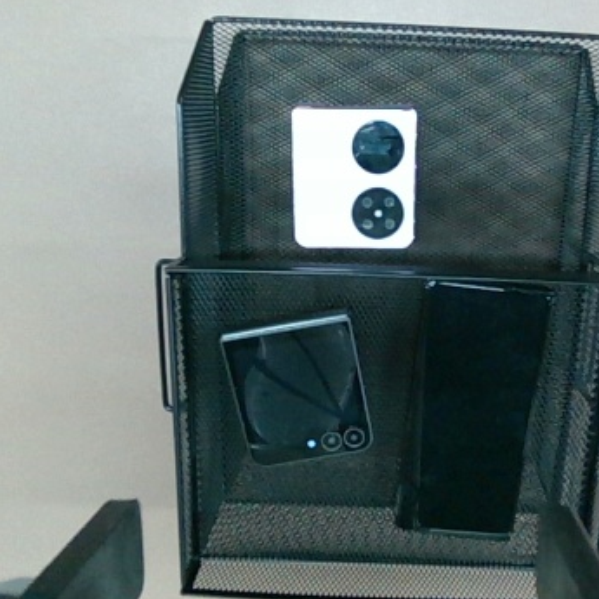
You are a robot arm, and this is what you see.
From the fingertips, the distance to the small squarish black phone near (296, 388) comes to 0.22 meters.
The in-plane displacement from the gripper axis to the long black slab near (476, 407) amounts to 0.06 meters right and 0.05 meters down.
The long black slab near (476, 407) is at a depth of 0.40 meters.
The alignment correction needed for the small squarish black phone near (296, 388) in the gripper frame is 0.04 meters left and 0.03 meters down.
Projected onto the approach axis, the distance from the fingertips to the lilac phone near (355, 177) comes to 0.25 meters.
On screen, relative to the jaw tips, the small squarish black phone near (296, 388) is higher.
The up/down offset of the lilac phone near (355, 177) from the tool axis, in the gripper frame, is 0.09 meters up.
